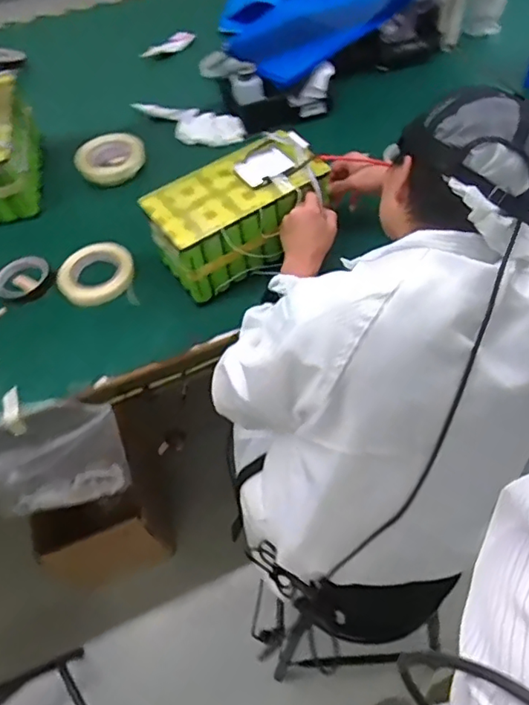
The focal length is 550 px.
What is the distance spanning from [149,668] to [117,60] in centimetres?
137.3

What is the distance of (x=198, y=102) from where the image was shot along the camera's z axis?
1.36 meters

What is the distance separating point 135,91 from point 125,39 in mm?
126

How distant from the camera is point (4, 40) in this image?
1.28 meters

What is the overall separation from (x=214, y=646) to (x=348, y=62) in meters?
1.25

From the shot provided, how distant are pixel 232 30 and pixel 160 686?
1.44 meters

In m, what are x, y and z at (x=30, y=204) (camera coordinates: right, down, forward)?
(-0.422, -0.270, 0.996)

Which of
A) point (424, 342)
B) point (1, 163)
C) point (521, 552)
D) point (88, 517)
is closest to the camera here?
point (521, 552)

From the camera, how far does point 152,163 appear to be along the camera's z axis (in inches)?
42.64

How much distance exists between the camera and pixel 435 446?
59.6 centimetres

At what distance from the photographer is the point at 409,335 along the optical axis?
0.55 metres

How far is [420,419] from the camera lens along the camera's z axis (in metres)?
0.57

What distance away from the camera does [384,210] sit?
2.237 ft

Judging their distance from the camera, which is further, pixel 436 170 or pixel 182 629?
pixel 182 629

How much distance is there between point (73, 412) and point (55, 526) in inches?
16.04

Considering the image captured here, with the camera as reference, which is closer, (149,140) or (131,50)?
(149,140)

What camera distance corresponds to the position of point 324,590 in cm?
78.3

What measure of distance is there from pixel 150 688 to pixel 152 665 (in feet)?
0.13

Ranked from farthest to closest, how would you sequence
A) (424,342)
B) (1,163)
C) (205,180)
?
(1,163)
(205,180)
(424,342)

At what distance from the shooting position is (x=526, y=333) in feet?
1.92

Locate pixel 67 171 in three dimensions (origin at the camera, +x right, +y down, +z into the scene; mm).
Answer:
(-389, -360, 1076)

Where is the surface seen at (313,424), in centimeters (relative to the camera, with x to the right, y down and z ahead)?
(5.7, 7.9, 63.3)

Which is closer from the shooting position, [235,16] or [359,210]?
[359,210]
